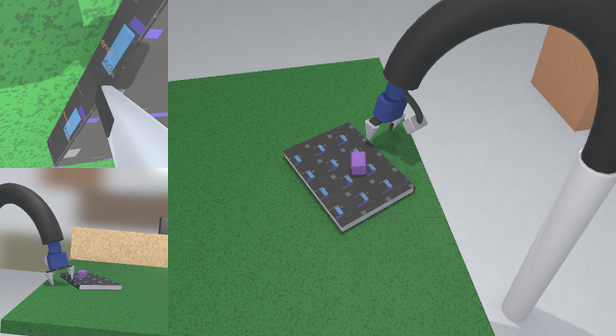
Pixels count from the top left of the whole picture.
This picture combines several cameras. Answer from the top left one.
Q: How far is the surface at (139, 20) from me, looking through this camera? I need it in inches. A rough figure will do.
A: 3 inches
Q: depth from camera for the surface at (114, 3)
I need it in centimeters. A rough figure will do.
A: 9 centimeters
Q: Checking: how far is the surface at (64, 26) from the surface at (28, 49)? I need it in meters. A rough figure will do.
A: 0.02 meters
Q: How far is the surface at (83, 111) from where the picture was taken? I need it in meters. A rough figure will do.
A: 0.12 meters
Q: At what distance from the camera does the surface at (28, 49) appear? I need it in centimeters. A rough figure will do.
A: 9 centimeters
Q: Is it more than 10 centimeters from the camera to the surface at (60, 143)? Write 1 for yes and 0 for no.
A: 1
